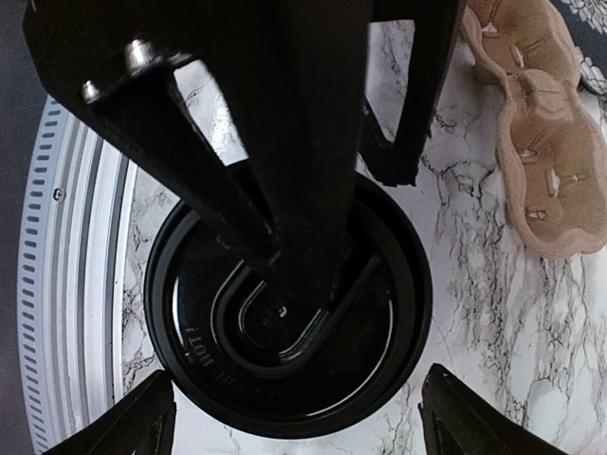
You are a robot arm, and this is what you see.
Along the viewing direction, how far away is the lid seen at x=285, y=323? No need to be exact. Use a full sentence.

Looking through the camera, the lid seen at x=285, y=323 is about 9 centimetres away.

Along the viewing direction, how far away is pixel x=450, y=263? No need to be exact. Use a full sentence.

Looking through the camera, pixel x=450, y=263 is about 20 centimetres away.

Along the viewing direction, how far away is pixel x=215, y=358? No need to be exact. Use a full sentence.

Looking through the camera, pixel x=215, y=358 is about 9 centimetres away.

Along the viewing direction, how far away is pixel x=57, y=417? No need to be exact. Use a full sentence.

Looking through the camera, pixel x=57, y=417 is about 21 centimetres away.

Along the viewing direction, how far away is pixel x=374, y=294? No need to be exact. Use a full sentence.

Looking through the camera, pixel x=374, y=294 is about 9 centimetres away.

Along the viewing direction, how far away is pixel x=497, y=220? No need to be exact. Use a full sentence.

Looking through the camera, pixel x=497, y=220 is about 20 centimetres away.

